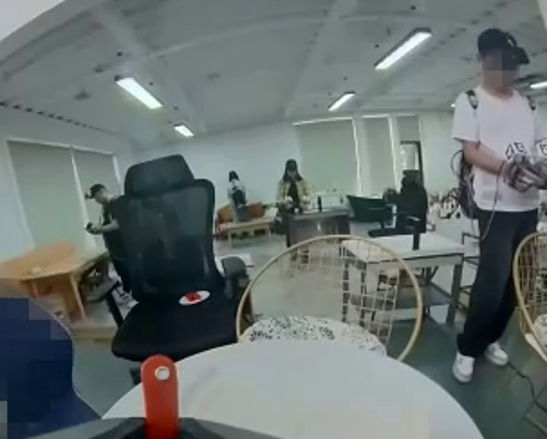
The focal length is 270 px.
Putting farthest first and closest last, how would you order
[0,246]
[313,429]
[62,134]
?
[62,134], [0,246], [313,429]

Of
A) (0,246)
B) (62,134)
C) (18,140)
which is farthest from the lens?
(62,134)

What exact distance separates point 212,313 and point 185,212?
0.508 metres

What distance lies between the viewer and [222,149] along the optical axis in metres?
5.467

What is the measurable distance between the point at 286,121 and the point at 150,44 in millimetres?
3530

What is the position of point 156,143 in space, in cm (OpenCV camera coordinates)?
(-225.8, -163.8, 525.1)

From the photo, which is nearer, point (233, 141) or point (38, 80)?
point (38, 80)

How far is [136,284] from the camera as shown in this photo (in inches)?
48.14

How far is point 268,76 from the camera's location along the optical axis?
4.291m

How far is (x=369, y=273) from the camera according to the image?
163.8 cm

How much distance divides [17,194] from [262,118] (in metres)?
4.606

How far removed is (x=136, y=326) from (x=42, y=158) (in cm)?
353.6

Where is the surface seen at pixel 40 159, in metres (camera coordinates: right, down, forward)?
(-3.085, -1.042, 2.913)

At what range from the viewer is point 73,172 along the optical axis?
3.663 m

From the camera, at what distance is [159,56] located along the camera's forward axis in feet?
8.927

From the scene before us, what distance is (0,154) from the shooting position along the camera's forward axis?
2165 millimetres

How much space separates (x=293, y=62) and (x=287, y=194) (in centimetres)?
187.8

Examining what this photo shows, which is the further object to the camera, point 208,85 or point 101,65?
point 208,85

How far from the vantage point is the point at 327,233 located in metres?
4.069

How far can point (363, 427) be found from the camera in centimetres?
21.3

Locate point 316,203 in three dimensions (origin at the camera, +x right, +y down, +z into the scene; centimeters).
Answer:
(62.0, -23.5, 416.7)

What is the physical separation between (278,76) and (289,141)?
1566 mm

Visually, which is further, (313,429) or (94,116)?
(94,116)
